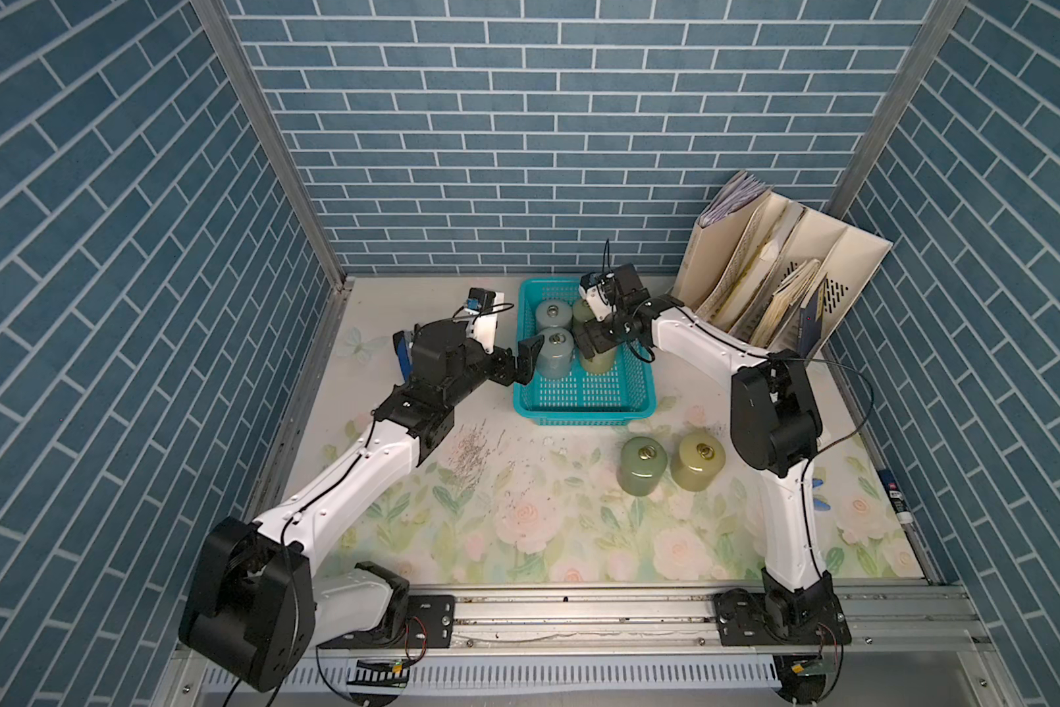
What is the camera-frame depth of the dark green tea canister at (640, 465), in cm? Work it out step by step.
Physical size: about 8.3 cm
Opposite edges: (619, 454), (662, 476)
Size in the image = sqrt((662 - 619)^2 + (476 - 454)^2) = 48 px
Focal length: about 480 px
Depth = focal length * physical size / size in the image = 480 * 8.3 / 48 = 83.0 cm
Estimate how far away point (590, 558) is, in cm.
81.8
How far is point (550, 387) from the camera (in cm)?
103.4
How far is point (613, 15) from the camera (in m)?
0.812
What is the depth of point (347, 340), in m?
1.114
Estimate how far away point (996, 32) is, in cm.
72.8
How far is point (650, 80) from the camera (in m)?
0.895
